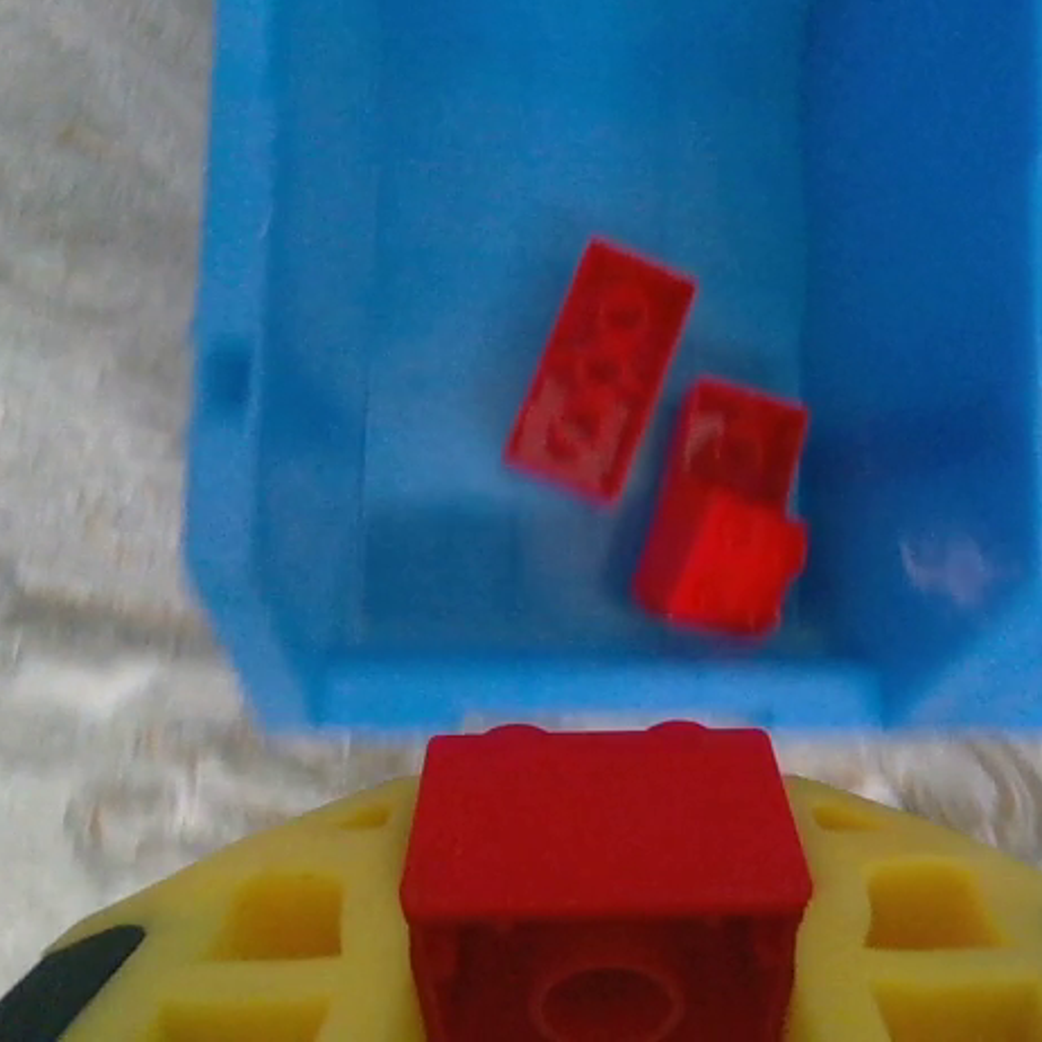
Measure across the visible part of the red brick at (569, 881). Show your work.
Actual size ≈ 2.8 cm
Endpoints: (402, 881), (810, 881)
Size in pixels = 810 − 402 = 408 px
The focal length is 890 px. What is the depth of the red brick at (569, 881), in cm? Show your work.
Depth = focal length × actual size / size in pixels = 890 × 2.8 / 408 = 6.1 cm
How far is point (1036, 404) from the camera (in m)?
0.155
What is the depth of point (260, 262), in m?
0.141
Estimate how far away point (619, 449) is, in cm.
23.3
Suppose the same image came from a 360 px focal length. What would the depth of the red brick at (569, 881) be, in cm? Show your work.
Depth = focal length × actual size / size in pixels = 360 × 2.8 / 408 = 2.5 cm
